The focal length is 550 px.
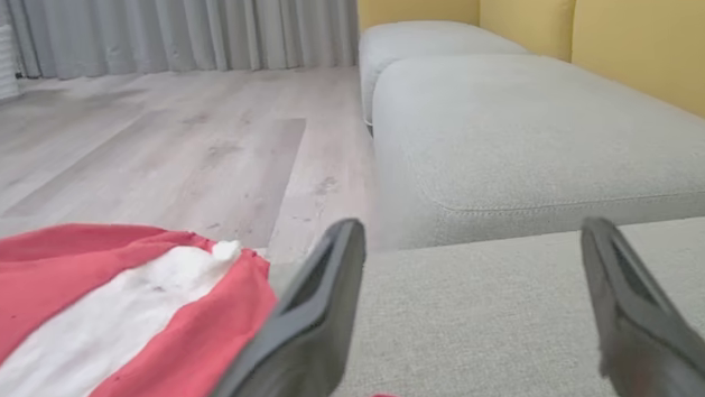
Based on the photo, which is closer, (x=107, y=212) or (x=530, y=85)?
(x=530, y=85)

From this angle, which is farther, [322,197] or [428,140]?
[322,197]

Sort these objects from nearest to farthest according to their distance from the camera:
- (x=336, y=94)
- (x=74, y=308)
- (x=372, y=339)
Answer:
1. (x=74, y=308)
2. (x=372, y=339)
3. (x=336, y=94)

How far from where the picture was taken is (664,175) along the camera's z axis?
62.5cm

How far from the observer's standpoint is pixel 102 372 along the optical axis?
0.741 feet

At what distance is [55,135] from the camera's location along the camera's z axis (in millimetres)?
2362

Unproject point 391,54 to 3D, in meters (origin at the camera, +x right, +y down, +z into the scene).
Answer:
(0.125, -0.452, 1.731)

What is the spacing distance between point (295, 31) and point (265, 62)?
0.27 m

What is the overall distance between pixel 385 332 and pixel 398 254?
0.389 ft

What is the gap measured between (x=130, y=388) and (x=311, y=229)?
115.3cm

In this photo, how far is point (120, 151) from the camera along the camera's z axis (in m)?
2.08

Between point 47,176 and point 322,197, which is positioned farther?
point 47,176

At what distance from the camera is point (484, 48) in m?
1.71

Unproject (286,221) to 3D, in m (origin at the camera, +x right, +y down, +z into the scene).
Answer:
(-0.155, 0.057, 1.421)

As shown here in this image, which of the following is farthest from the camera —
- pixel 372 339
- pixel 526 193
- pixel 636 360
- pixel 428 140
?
pixel 428 140

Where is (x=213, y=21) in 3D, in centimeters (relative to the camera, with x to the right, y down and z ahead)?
(-81.3, -106.3, 351.8)

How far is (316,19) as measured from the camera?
3505 mm

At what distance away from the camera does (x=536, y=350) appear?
296 millimetres

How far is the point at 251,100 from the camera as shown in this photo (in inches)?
108.16

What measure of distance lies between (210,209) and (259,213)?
14.3 cm

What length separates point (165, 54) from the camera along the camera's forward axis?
3.60m

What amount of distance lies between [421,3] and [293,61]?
3.840 ft

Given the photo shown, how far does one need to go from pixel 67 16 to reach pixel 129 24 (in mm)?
316
